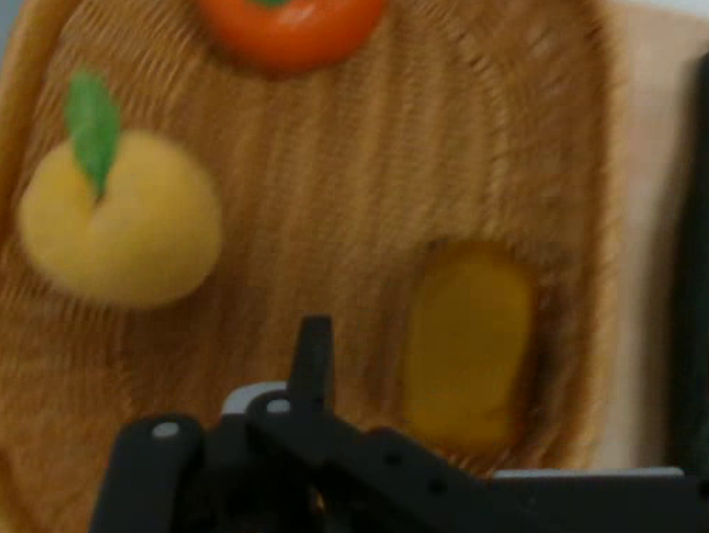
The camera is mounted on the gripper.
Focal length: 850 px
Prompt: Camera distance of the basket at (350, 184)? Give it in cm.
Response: 41.0 cm

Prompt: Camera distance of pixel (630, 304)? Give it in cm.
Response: 38.7 cm

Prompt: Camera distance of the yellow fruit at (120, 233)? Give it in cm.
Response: 34.6 cm

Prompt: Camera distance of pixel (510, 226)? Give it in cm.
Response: 39.4 cm

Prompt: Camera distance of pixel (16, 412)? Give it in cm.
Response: 37.6 cm

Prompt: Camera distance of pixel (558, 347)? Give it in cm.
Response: 34.1 cm

